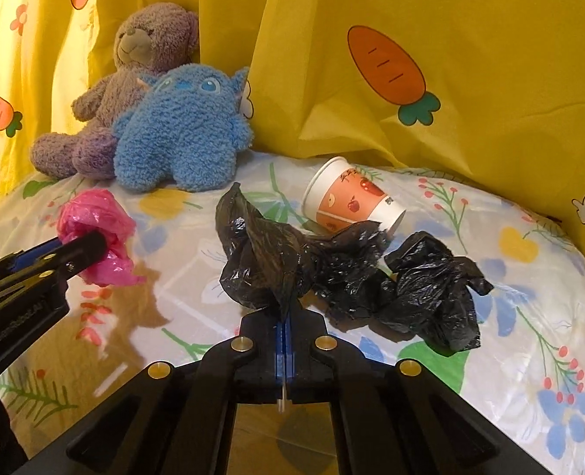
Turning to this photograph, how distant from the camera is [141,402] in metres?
0.053

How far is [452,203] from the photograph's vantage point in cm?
29.8

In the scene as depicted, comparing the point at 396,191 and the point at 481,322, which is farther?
the point at 396,191

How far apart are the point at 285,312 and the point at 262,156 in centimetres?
30.2

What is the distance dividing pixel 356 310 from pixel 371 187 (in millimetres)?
111

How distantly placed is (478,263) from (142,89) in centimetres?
55.8

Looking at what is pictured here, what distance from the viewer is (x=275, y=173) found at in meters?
0.341

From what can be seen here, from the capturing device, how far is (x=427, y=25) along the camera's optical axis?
236 millimetres

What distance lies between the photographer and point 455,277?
162 millimetres

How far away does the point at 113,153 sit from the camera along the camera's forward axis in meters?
0.296

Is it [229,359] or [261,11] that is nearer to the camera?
[229,359]

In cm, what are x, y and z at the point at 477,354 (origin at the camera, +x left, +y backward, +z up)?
(-15.2, -16.7, -9.7)

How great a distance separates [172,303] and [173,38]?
428 mm

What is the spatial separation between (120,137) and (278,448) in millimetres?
393

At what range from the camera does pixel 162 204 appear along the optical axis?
0.292m

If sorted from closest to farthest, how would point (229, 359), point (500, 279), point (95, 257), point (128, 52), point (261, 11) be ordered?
point (229, 359), point (95, 257), point (500, 279), point (261, 11), point (128, 52)

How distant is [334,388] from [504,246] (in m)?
0.309

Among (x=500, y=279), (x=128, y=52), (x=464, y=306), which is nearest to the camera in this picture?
(x=464, y=306)

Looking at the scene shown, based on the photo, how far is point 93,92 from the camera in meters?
0.370

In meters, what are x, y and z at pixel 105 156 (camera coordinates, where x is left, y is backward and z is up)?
(0.252, -0.287, 0.107)

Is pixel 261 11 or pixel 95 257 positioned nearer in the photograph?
pixel 95 257

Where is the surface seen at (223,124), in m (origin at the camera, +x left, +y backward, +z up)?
(0.088, -0.314, 0.144)

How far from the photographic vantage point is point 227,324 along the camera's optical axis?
7.47 inches
